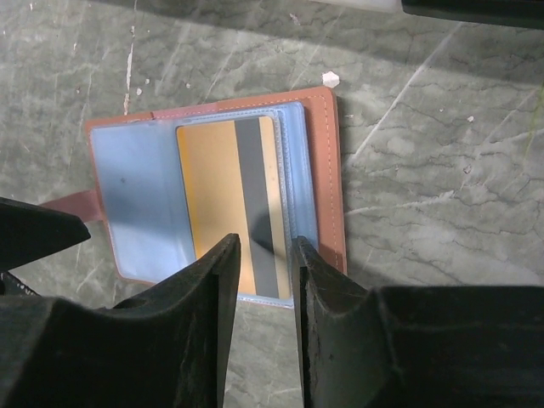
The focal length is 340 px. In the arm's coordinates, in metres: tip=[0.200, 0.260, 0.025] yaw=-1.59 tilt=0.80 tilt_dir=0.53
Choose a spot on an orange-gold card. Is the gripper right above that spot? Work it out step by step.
Orange-gold card: at (208, 187)
Going straight down, the gripper lands at: (275, 236)
Gap right in the picture ~ -0.037 m
Gap up in the picture ~ 0.019 m
Picture right, in the arm's axes = (cos(yaw), sin(yaw)) = (cos(-1.59), sin(-1.59)) = (-0.019, -1.000)
Picture up, in the arm's axes = (-sin(yaw), cos(yaw)) = (1.000, -0.019)
Move = gap right * picture right + gap up * picture up = -0.037 * (-0.019, -1.000) + 0.019 * (1.000, -0.019) = (0.020, 0.037) m
New position = tip + move = (0.200, 0.260) + (0.020, 0.037) = (0.220, 0.297) m
Length of the move = sqrt(0.020**2 + 0.037**2) = 0.042 m
Lined up (within 0.02 m)? 0.042 >= 0.02, so no
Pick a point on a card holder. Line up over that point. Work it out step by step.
Card holder: at (327, 170)
Going straight down, the gripper lands at: (275, 236)
Gap right in the picture ~ 0.022 m
Gap up in the picture ~ 0.031 m
Picture right, in the arm's axes = (cos(yaw), sin(yaw)) = (cos(-1.59), sin(-1.59)) = (-0.019, -1.000)
Picture up, in the arm's axes = (-sin(yaw), cos(yaw)) = (1.000, -0.019)
Move = gap right * picture right + gap up * picture up = 0.022 * (-0.019, -1.000) + 0.031 * (1.000, -0.019) = (0.031, -0.023) m
New position = tip + move = (0.200, 0.260) + (0.031, -0.023) = (0.231, 0.237) m
Length of the move = sqrt(0.031**2 + (-0.023)**2) = 0.039 m
Lined up already (within 0.02 m)? 0.039 >= 0.02, so no
